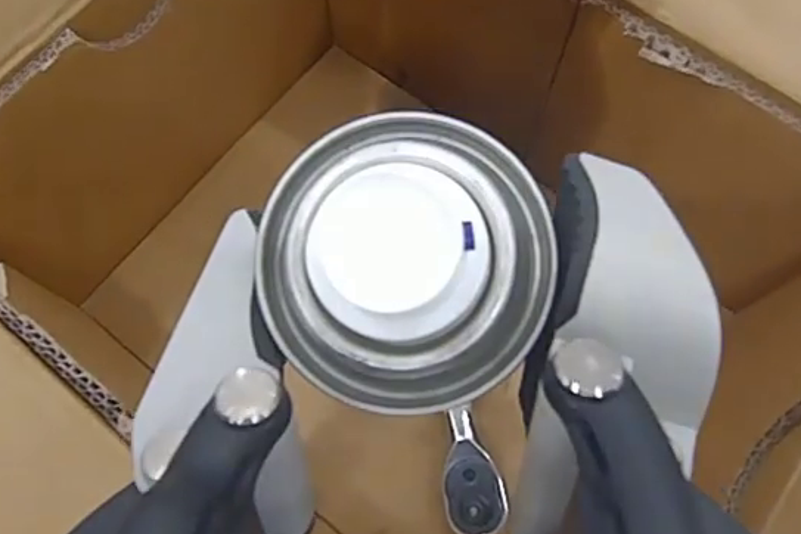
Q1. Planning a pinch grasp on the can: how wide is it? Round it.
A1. 4 cm

